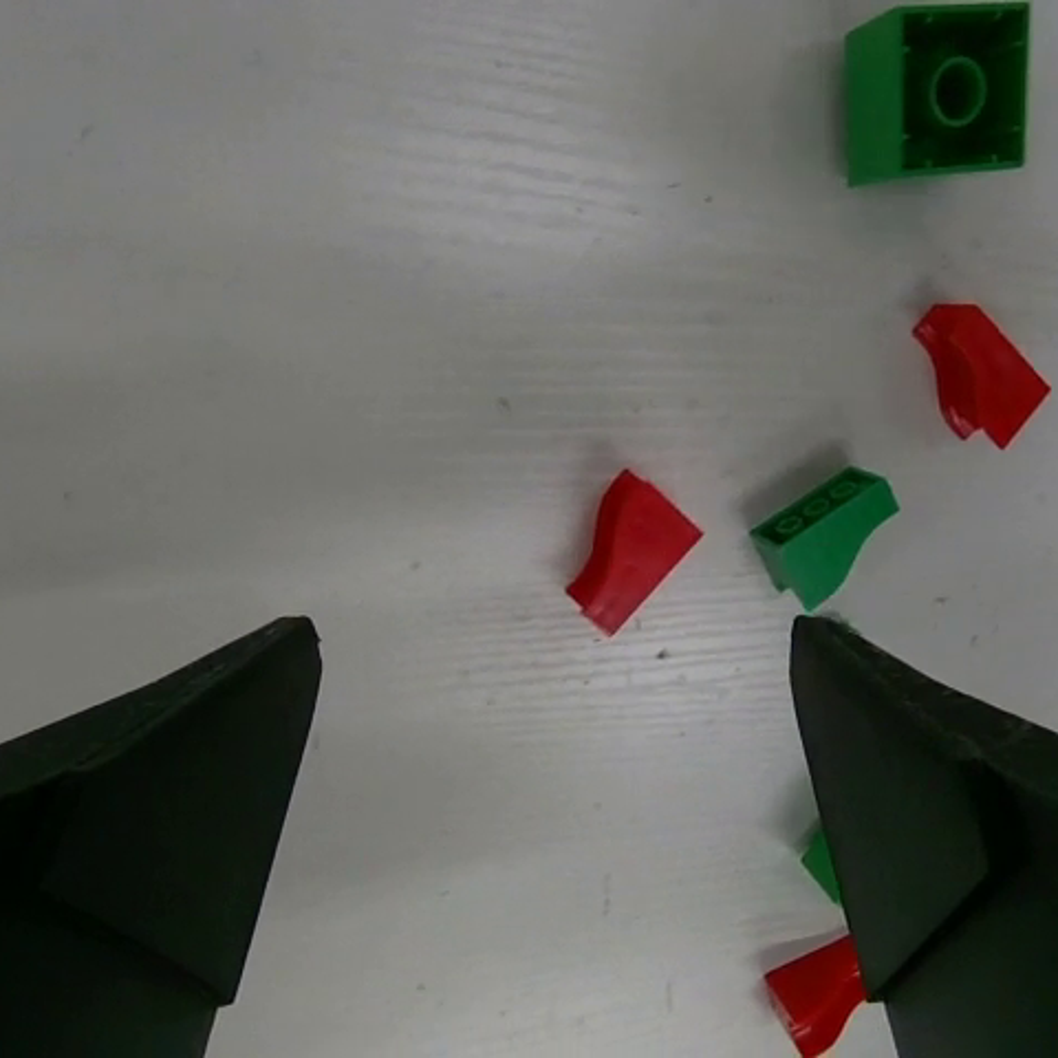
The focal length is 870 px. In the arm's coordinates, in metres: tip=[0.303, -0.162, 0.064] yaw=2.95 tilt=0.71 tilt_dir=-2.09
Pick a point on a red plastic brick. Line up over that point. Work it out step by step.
Red plastic brick: pixel (646, 534)
Spot straight below the gripper: (496, 563)
Gap right in the image ≈ 0.032 m
Gap up in the image ≈ 0.008 m
Image right, in the arm's axes = (cos(yaw), sin(yaw)) = (cos(2.95), sin(2.95)) = (-0.982, 0.190)
Image up, in the arm's axes = (-sin(yaw), cos(yaw)) = (-0.190, -0.982)
Move = gap right × image right + gap up × image up = 0.032 × (-0.982, 0.190) + 0.008 × (-0.190, -0.982) = (-0.033, -0.002) m
Goal = tip + move = (0.303, -0.162) + (-0.033, -0.002) = (0.270, -0.164) m
Length of the move = √((-0.033)² + (-0.002)²) = 0.033 m
Lined up already (within 0.02 m)? 0.033 ≥ 0.02, so no
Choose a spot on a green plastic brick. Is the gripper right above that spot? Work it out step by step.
Green plastic brick: pixel (935, 76)
Spot straight below the gripper: (496, 563)
Gap right in the image ≈ 0.089 m
Gap up in the image ≈ 0.102 m
Image right, in the arm's axes = (cos(yaw), sin(yaw)) = (cos(2.95), sin(2.95)) = (-0.982, 0.190)
Image up, in the arm's axes = (-sin(yaw), cos(yaw)) = (-0.190, -0.982)
Move = gap right × image right + gap up × image up = 0.089 × (-0.982, 0.190) + 0.102 × (-0.190, -0.982) = (-0.107, -0.083) m
Goal = tip + move = (0.303, -0.162) + (-0.107, -0.083) = (0.196, -0.245) m
Length of the move = √((-0.107)² + (-0.083)²) = 0.135 m
Lined up (within 0.02 m)? 0.135 ≥ 0.02, so no
